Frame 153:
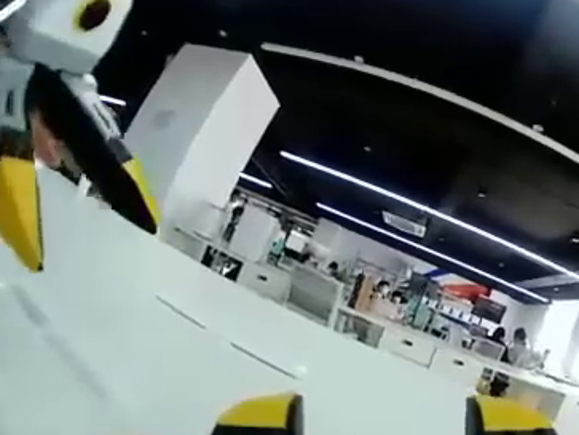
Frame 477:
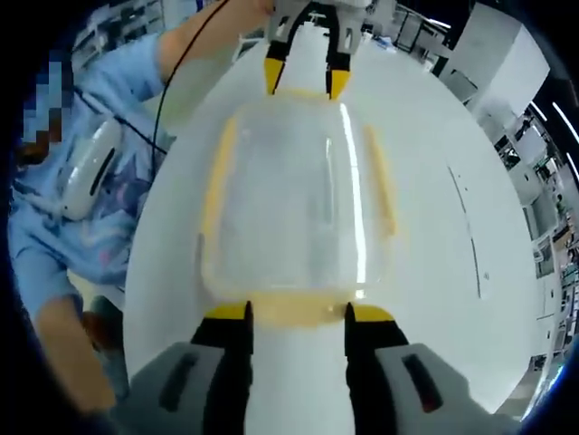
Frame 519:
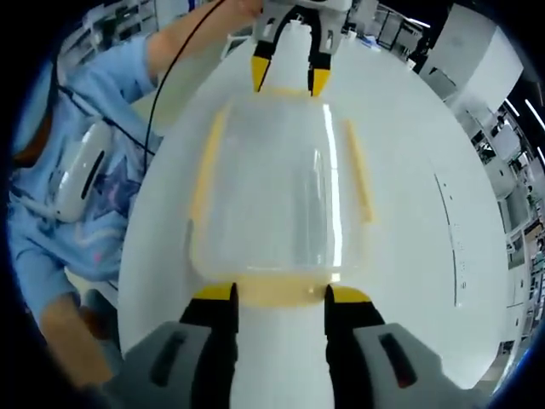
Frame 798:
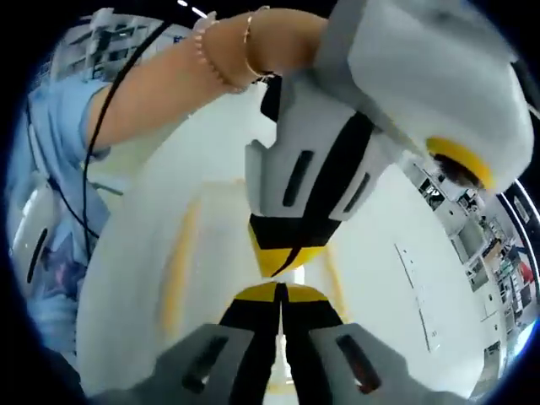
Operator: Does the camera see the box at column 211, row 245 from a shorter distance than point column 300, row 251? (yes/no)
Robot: No
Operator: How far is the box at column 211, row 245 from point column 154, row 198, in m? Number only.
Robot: 0.12
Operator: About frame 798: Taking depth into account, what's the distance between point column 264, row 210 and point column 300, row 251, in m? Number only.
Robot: 0.04
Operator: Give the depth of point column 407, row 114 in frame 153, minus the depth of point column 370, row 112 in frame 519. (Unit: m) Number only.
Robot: 2.86
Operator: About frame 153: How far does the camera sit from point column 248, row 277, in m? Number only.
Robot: 2.62
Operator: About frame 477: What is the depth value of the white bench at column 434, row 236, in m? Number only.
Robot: 0.25
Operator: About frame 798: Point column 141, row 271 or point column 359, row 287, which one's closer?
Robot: point column 141, row 271
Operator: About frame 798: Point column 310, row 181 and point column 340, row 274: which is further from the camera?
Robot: point column 340, row 274
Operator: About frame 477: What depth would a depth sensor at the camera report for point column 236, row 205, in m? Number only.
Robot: 0.22
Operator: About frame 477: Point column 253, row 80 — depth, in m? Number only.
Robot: 0.37
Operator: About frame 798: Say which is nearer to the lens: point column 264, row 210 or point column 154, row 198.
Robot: point column 264, row 210
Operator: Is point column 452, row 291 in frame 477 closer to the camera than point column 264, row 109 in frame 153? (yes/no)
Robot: Yes
